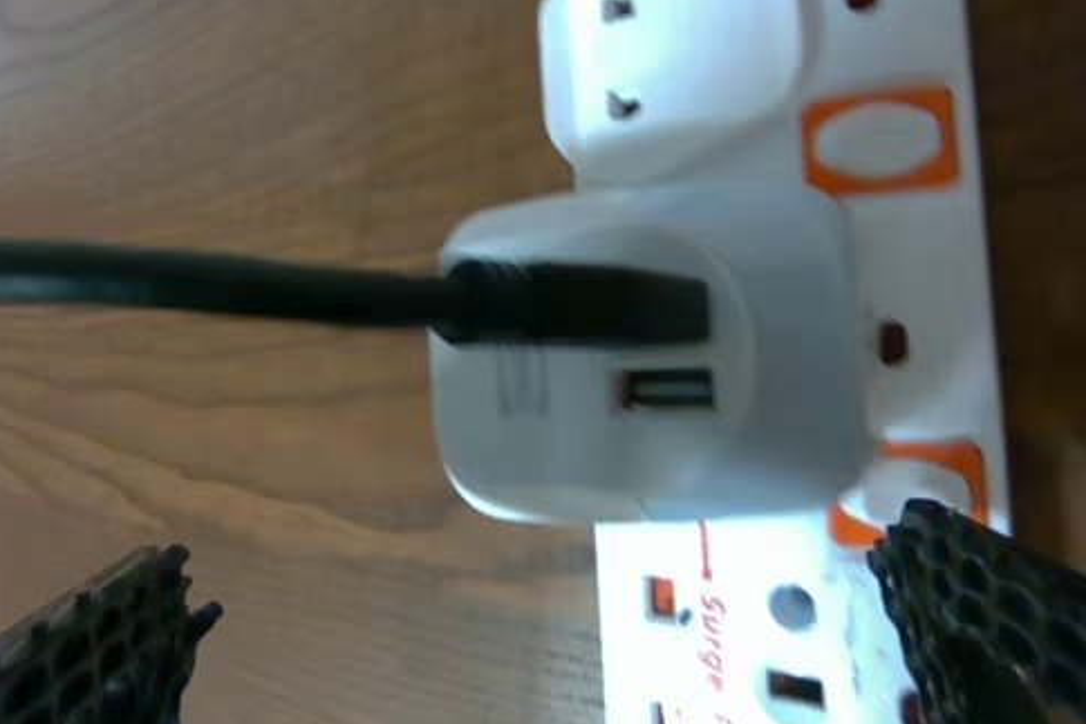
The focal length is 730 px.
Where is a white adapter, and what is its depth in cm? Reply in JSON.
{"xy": [706, 429], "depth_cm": 9.0}
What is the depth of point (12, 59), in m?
0.355
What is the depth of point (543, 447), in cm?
10.4
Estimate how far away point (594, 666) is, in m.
0.163
